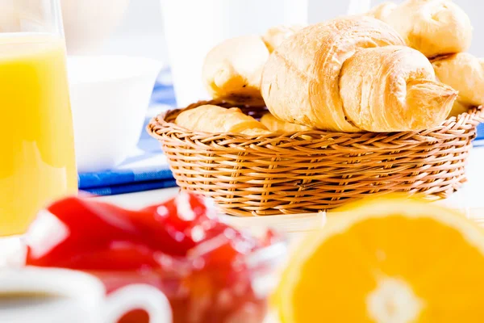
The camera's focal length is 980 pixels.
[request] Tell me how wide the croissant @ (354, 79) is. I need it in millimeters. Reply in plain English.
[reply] Approximately 74 millimetres.
